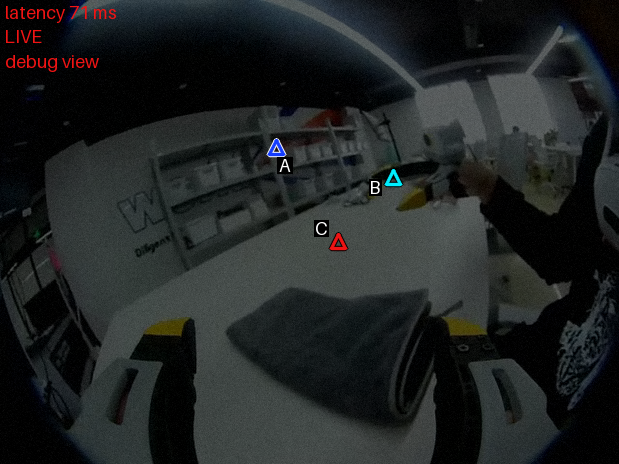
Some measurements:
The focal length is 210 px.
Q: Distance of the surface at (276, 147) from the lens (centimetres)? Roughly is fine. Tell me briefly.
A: Its depth is about 337 cm.
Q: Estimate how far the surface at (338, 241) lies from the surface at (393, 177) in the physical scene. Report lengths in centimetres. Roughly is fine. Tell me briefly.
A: I'd say 36 cm.
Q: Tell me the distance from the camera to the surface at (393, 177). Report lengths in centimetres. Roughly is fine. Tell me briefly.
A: The surface at (393, 177) sits about 39 cm away.
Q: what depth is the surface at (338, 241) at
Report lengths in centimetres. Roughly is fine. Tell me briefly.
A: It's about 71 cm away.
